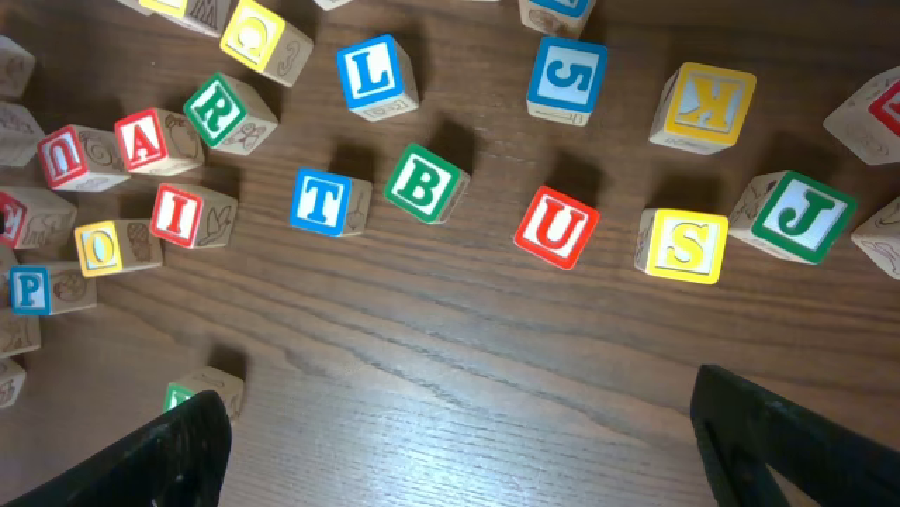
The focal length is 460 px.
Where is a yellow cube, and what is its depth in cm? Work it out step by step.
Position in the image: (682, 237)
Opposite edges: (676, 280), (686, 211)
Span in the image = √((686 - 676)² + (280 - 211)²) = 70 px
Physical span ≈ 3.0 cm
Depth = focal length × physical span / span in the image = 460 × 3.0 / 70 = 19.7 cm
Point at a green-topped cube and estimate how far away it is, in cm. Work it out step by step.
Position in the image: (426, 185)
Opposite edges: (410, 212), (441, 160)
Span in the image = √((441 - 410)² + (212 - 160)²) = 61 px
Physical span ≈ 2.9 cm
Depth = focal length × physical span / span in the image = 460 × 2.9 / 61 = 21.9 cm
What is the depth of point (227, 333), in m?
0.28
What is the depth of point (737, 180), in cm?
21.7
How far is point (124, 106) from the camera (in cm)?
28.8
